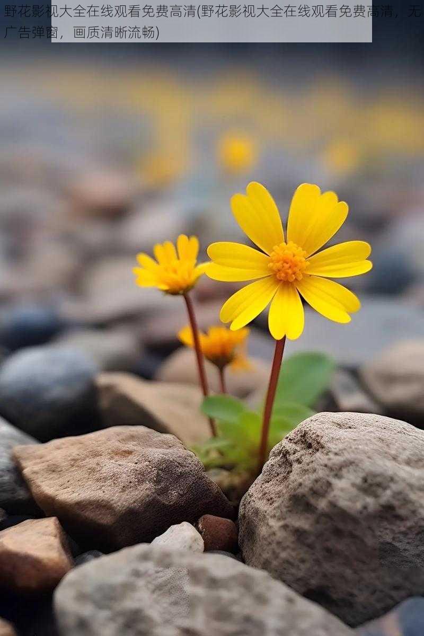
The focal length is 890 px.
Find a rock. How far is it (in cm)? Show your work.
Location: (120, 485)
Edge pixels: (22, 474), (224, 496)
Size in pixels = √((224 - 22)² + (496 - 474)²) = 203 px
True size ≈ 4.9 cm
Distance = focal length · true size / size in pixels = 890 · 4.9 / 203 = 21.5 cm
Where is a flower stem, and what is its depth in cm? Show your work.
Location: (199, 354)
Edge pixels: (186, 292), (214, 435)
Size in pixels = √((214 - 186)² + (435 - 292)²) = 146 px
True size ≈ 4.1 cm
Distance = focal length · true size / size in pixels = 890 · 4.1 / 146 = 25.0 cm
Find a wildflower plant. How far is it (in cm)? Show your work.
Location: (288, 269)
Edge pixels: (260, 467), (300, 185)
Size in pixels = √((300 - 260)² + (467 - 185)²) = 285 px
True size ≈ 6.9 cm
Distance = focal length · true size / size in pixels = 890 · 6.9 / 285 = 21.5 cm
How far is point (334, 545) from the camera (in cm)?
19.0
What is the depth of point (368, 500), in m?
0.189
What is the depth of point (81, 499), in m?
0.207
